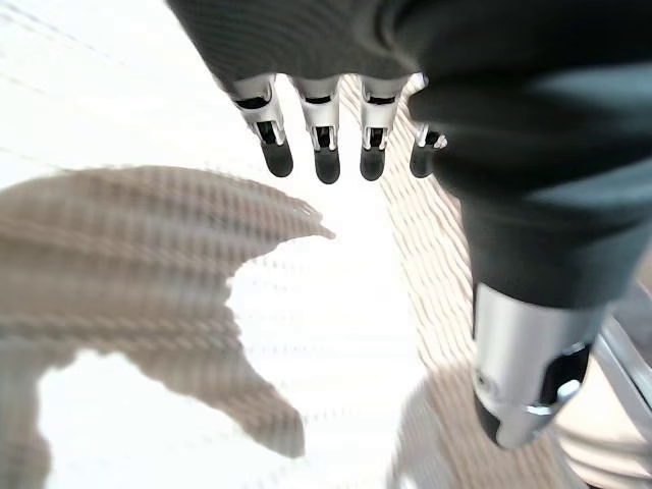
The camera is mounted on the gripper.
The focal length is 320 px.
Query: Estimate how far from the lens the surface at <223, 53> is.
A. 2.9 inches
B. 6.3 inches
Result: A. 2.9 inches
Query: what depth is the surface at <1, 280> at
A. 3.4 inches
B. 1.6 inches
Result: A. 3.4 inches
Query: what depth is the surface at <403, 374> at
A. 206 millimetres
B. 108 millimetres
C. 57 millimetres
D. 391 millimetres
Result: A. 206 millimetres
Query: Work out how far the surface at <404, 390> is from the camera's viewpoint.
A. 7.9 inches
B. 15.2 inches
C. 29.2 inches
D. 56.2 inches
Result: A. 7.9 inches
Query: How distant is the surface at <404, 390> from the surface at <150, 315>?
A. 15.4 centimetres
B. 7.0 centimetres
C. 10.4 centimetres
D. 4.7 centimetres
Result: A. 15.4 centimetres
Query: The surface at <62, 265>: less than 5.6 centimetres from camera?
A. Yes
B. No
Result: B. No
